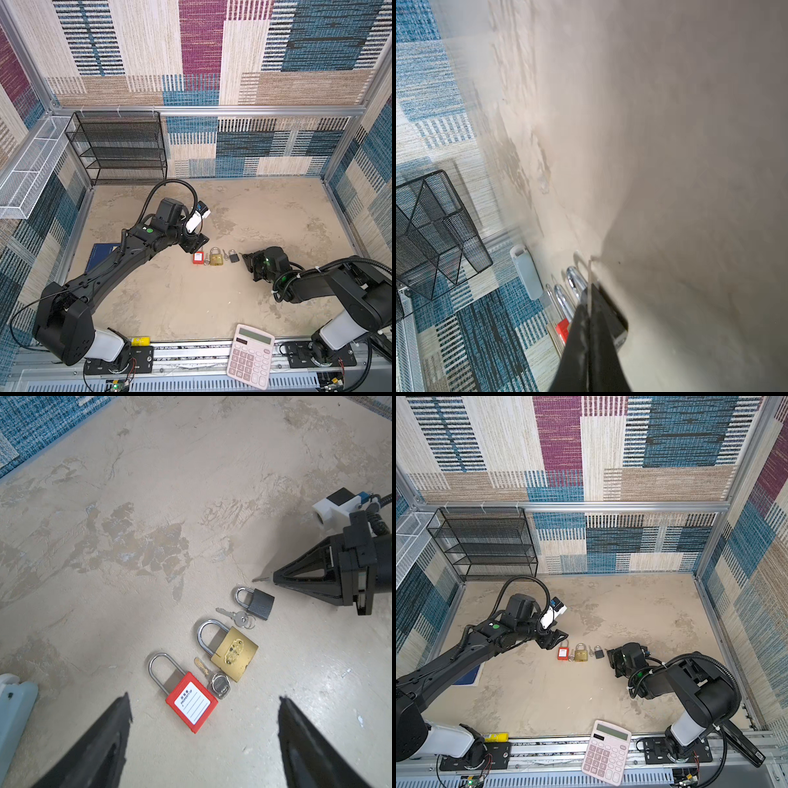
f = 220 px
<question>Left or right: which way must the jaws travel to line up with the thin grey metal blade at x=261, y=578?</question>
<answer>right</answer>
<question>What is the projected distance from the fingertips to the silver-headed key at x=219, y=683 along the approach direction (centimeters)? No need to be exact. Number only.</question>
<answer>12</answer>
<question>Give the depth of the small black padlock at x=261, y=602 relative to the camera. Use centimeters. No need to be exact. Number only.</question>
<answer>29</answer>
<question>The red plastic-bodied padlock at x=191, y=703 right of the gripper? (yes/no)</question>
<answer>No</answer>
